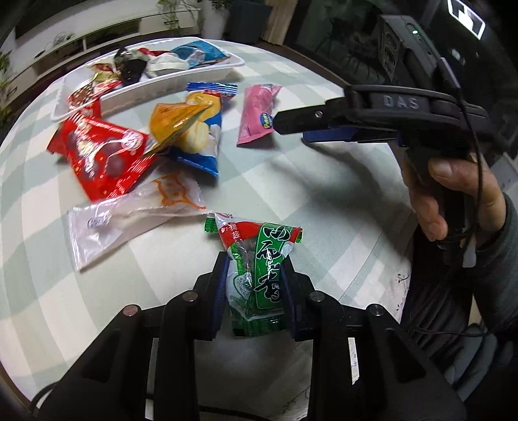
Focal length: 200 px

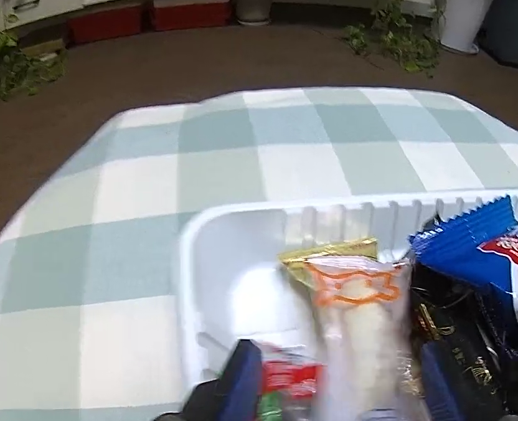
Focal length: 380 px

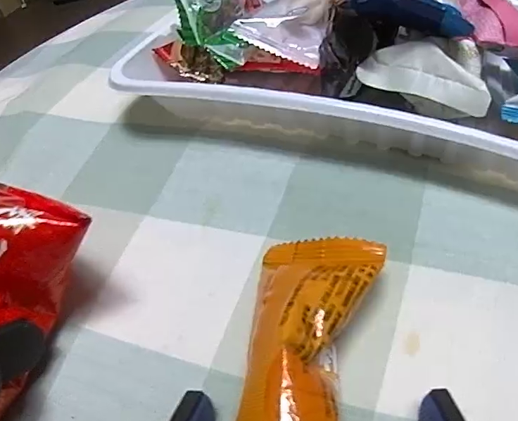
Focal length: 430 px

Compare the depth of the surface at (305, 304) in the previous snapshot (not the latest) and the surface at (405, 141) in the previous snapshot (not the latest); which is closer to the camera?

The surface at (305, 304) in the previous snapshot (not the latest).

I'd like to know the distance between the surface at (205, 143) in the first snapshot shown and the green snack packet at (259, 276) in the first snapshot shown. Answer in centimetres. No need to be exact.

11 centimetres.

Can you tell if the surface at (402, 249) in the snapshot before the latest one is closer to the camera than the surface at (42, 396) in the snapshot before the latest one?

Nope.

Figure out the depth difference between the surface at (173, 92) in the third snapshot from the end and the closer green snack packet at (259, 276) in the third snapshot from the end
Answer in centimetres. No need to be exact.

12 centimetres.

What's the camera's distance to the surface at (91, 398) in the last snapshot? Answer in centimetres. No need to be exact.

13 centimetres.

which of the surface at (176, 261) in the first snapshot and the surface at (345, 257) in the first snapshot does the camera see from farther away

The surface at (345, 257) in the first snapshot.

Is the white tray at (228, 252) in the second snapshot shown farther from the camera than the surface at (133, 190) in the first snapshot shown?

Yep.

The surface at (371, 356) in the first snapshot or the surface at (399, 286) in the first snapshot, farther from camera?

The surface at (399, 286) in the first snapshot.

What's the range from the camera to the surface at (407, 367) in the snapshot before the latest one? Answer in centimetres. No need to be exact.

14 centimetres.

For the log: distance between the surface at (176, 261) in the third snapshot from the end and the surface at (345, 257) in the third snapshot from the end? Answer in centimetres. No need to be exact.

13 centimetres.

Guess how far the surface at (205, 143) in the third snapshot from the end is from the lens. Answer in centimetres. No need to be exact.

15 centimetres.

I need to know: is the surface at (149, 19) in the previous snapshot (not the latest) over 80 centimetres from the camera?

Yep.

